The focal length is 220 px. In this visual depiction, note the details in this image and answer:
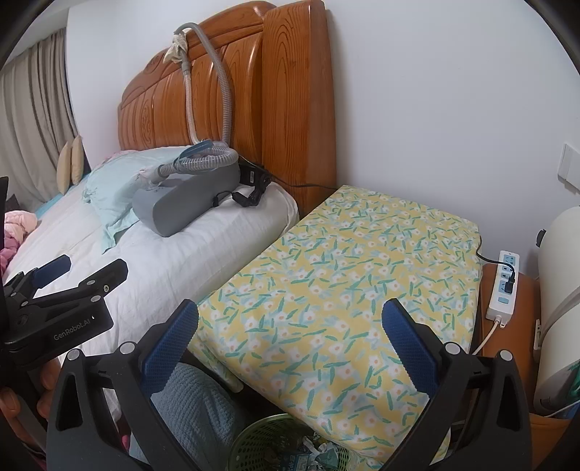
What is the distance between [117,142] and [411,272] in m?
2.044

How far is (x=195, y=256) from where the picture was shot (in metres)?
0.367

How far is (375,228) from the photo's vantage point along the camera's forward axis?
0.445 metres

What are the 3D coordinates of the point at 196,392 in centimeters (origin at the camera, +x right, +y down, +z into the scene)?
(-14.5, 23.9, 26.7)

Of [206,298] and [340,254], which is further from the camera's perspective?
[340,254]

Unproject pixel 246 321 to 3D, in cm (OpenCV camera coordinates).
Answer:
(-6.3, 12.1, 31.0)

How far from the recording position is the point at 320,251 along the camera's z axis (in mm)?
410

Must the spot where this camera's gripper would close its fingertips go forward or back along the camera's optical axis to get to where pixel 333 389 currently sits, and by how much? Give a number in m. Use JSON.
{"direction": "forward", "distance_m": 0.091}

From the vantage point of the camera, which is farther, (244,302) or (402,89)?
(402,89)

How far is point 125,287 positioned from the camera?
306 mm

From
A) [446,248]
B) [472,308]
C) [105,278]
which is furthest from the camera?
[446,248]

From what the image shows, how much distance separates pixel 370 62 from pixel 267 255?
51.3cm

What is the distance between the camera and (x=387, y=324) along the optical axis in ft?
0.325

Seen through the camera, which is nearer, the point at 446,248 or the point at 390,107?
the point at 446,248

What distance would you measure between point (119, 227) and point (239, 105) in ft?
1.401

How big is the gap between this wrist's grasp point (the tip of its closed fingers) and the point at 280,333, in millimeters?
188

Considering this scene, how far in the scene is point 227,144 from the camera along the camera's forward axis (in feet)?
1.737

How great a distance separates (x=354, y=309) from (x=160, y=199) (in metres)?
0.390

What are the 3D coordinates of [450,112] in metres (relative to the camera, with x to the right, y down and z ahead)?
(0.364, -0.287, 0.348)

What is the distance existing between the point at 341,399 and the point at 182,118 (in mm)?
860

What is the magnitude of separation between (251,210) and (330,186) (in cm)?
26.1

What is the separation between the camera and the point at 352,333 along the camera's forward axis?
0.912 ft

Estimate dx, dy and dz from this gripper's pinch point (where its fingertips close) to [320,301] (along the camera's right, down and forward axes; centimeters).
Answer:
(4.7, 5.7, 19.8)

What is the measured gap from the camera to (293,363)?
0.254 metres

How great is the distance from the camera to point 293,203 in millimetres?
532

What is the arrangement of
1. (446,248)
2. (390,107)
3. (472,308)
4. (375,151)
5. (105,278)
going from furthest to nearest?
(375,151) → (390,107) → (446,248) → (472,308) → (105,278)

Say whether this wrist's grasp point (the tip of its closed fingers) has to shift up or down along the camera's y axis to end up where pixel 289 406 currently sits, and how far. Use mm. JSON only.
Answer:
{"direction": "down", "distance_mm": 167}
